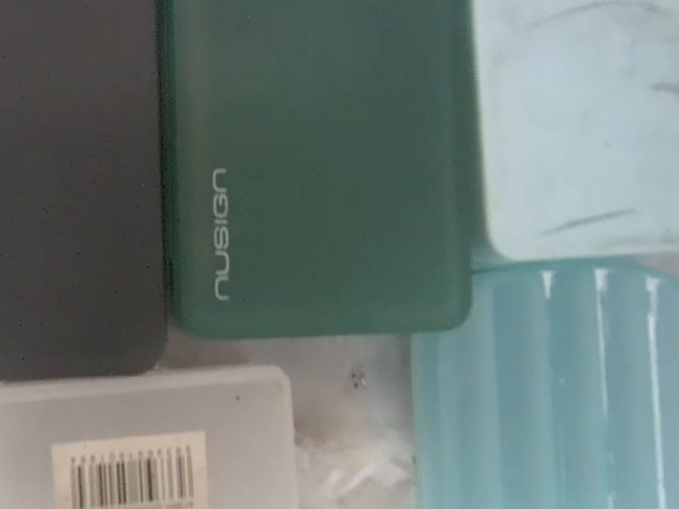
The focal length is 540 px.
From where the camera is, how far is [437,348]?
5.74 inches

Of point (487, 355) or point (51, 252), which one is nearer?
point (51, 252)

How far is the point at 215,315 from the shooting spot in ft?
0.38

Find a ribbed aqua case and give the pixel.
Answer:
(569,490)

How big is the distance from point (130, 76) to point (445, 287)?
8.3 centimetres

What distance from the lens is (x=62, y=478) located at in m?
0.10

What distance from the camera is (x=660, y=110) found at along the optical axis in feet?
0.53

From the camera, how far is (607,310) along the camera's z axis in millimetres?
155

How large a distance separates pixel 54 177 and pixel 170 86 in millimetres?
31

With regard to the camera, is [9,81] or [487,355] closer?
[9,81]

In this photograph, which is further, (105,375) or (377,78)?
(377,78)

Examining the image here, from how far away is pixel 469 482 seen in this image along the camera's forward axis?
141 millimetres

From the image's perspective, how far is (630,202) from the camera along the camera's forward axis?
0.15m

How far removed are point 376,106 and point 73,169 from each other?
6.9 cm

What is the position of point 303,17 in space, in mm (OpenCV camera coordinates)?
(-10, -49, 127)

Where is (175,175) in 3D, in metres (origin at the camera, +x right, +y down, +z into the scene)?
(-0.036, -0.016, 0.114)

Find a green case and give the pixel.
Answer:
(311,74)

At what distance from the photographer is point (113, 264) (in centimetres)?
10.7

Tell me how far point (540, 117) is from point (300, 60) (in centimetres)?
5.9

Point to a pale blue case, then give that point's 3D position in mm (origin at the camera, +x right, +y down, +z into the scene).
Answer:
(596, 34), at (57, -48, 155)
